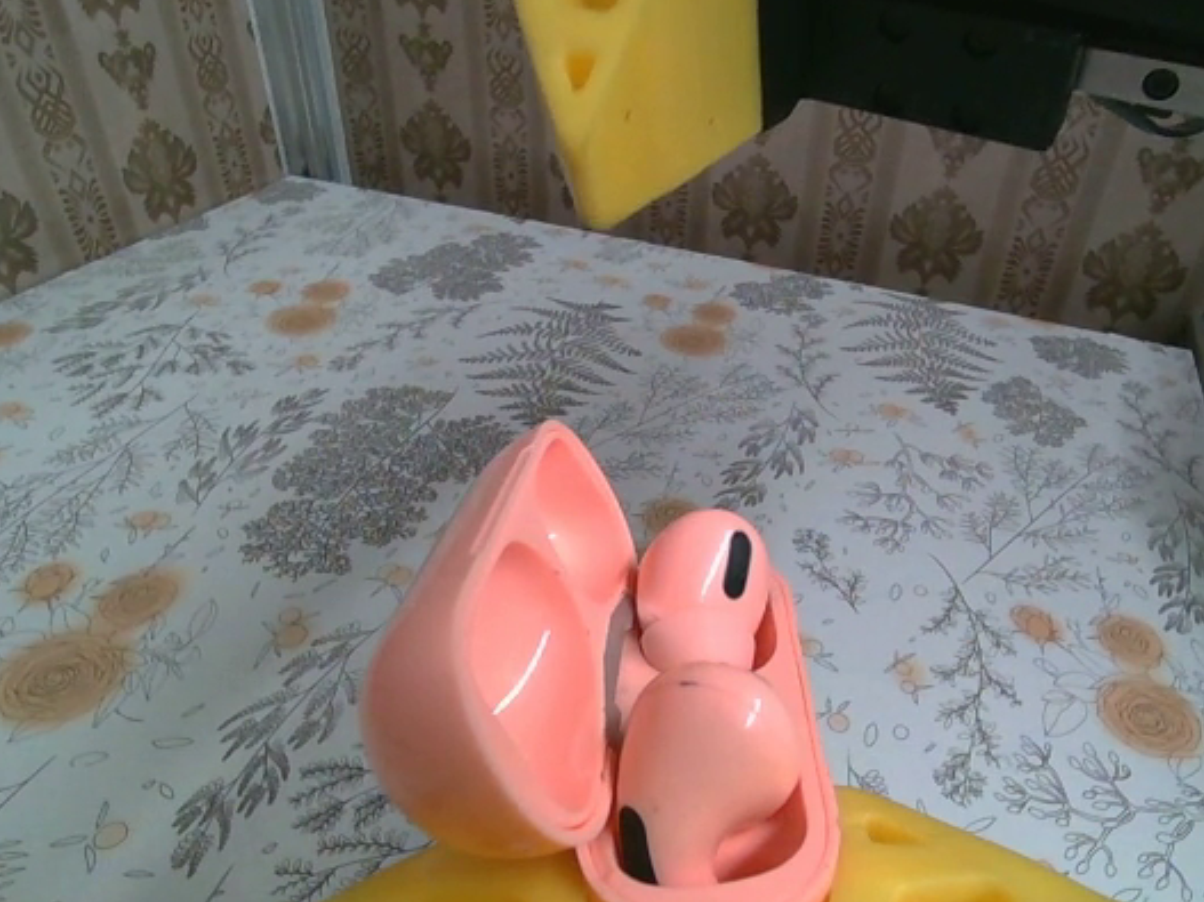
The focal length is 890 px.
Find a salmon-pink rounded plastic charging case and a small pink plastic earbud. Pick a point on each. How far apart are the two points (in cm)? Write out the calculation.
Salmon-pink rounded plastic charging case: at (487, 677), depth: about 6.5 cm
Small pink plastic earbud: at (711, 745), depth: about 7.0 cm
Offset in the image plane: about 1.8 cm
Depth offset = 7.0 - 6.5 = 0.5 cm
Straight-line distance = sqrt(offset in the image plane^2 + depth offset^2) = sqrt(1.8^2 + 0.5^2) = 1.9 cm
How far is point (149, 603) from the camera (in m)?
0.347
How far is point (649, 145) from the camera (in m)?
0.133
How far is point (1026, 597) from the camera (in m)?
0.384
